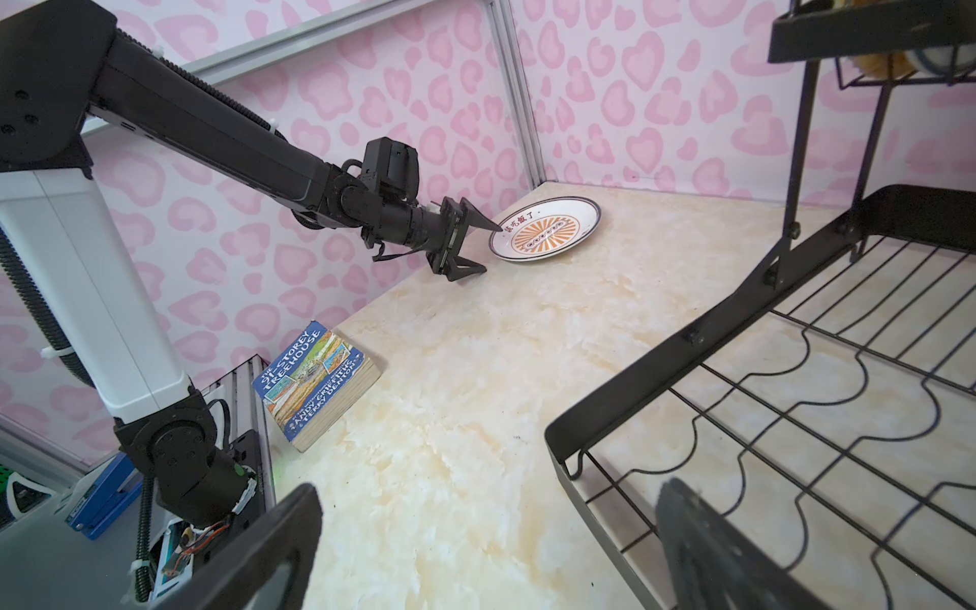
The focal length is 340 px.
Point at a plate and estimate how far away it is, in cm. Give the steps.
Position in the image: (550, 225)
Opposite edges: (489, 245), (600, 212)
Apparent size = √((600 − 489)² + (245 − 212)²) = 116 px
Real size ≈ 20.1 cm
Distance from the camera = focal length × real size / apparent size = 340 × 20.1 / 116 = 58.9 cm
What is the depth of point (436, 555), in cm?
28.4
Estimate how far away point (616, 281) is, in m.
0.46
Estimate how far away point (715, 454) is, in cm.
26.8
